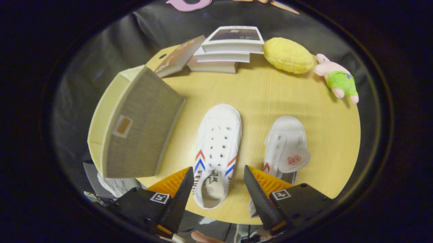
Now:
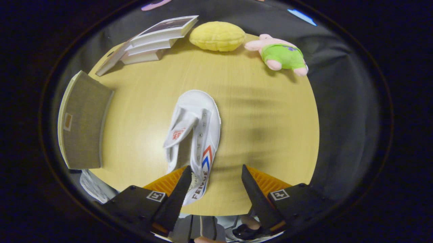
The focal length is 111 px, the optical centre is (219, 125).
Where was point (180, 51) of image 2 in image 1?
[255, 67]
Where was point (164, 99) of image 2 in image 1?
[253, 118]
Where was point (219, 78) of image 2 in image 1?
[300, 103]
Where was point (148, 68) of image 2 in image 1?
[224, 80]
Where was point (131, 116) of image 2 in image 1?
hidden
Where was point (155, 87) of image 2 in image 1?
[241, 104]
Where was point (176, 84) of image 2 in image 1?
[263, 104]
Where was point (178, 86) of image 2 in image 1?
[266, 107]
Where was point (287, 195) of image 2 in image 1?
on the gripper
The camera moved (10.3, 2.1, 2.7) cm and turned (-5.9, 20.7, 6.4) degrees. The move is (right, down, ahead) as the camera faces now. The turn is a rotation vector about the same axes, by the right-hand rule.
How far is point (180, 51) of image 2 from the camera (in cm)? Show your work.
Match in image 1: (255, 67)
Lens distortion: too large to triangulate
Depth: about 25.6 cm
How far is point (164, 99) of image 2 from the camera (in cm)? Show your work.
Match in image 1: (253, 118)
Lens distortion: too large to triangulate
Depth: about 21.2 cm
